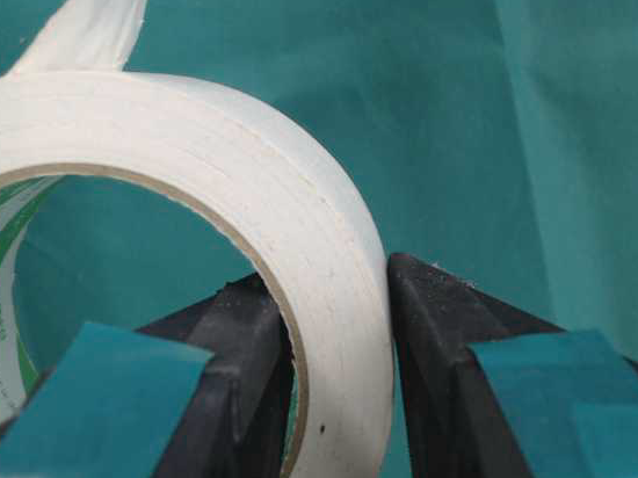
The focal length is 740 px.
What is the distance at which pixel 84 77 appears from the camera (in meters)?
0.114

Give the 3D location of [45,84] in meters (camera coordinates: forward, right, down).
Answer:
(0.115, -0.042, -0.024)

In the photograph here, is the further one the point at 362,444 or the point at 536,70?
the point at 536,70

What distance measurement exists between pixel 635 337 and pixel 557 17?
0.521 ft

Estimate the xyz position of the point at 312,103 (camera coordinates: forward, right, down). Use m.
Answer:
(0.369, -0.003, -0.067)

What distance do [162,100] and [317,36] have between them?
26.7cm

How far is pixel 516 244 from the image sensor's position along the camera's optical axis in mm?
358

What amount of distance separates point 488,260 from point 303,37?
14.4cm

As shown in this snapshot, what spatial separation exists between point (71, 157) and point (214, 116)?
0.076 feet

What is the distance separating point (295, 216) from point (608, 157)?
27.9cm

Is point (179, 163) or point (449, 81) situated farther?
point (449, 81)

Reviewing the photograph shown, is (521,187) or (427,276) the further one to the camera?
(521,187)

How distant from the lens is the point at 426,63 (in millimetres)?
363

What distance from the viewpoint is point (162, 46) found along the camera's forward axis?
1.235 ft

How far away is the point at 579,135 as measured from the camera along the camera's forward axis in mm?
356

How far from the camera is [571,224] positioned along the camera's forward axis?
356 millimetres

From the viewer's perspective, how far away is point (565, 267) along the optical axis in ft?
1.168

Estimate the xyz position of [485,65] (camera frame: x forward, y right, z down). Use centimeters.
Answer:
(36.0, 8.1, -8.5)

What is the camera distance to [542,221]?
0.357 meters

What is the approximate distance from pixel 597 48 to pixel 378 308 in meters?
0.284

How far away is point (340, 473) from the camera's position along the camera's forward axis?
130 mm
